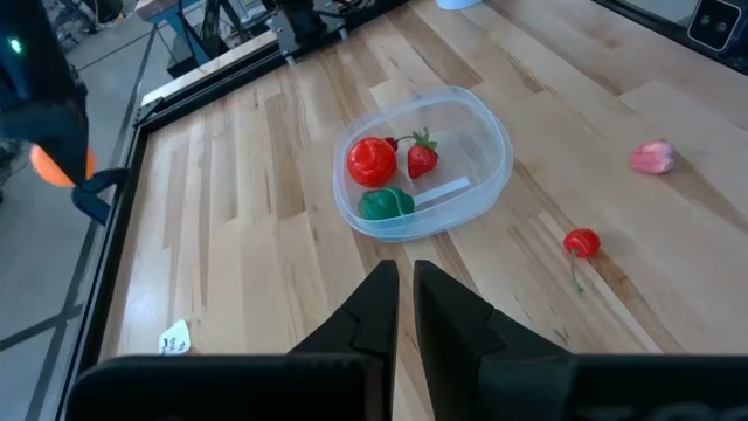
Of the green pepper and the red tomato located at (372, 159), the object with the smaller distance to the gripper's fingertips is the green pepper.
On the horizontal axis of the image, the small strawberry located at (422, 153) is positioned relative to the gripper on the right.
